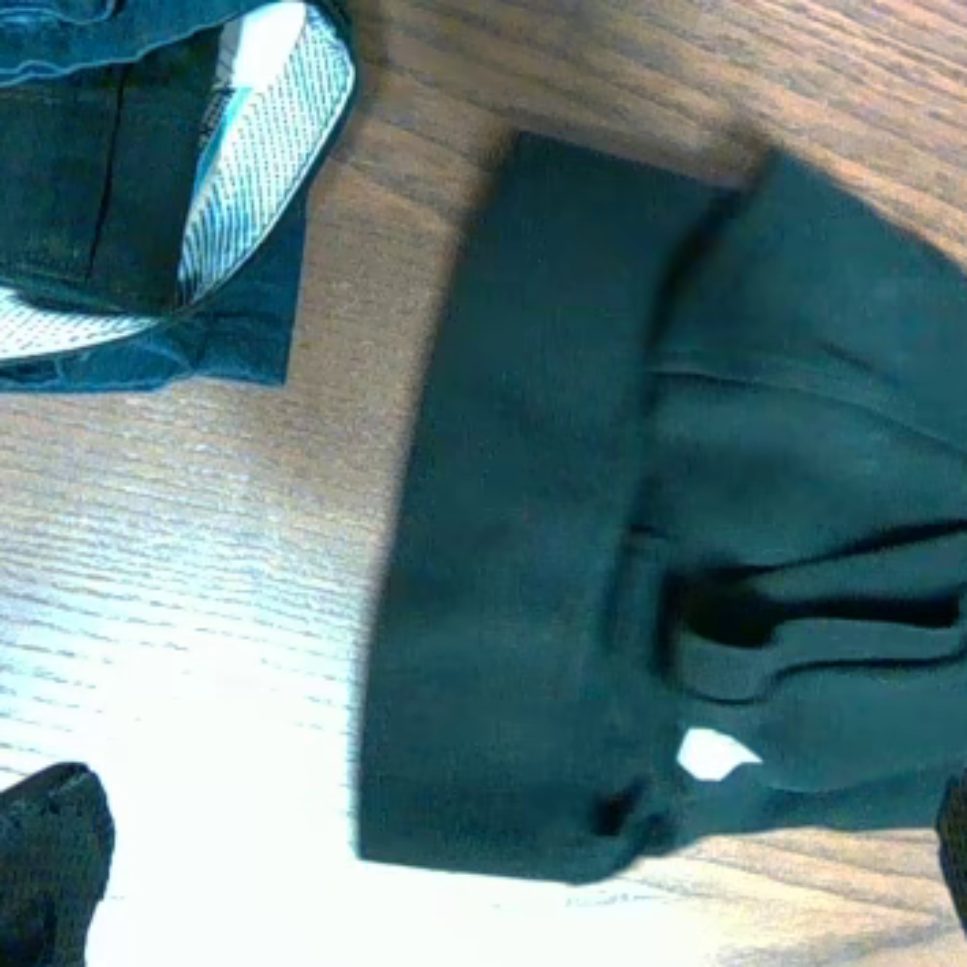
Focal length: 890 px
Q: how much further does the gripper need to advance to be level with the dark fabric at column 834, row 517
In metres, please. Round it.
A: Approximately 0.17m
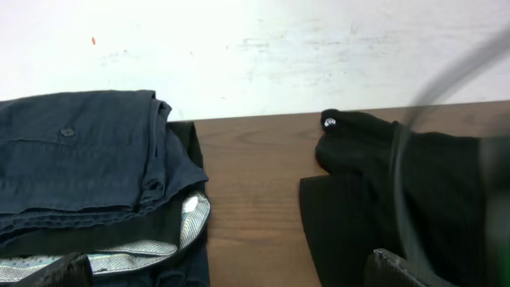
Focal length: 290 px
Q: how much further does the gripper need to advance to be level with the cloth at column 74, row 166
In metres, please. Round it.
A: Approximately 0.19m
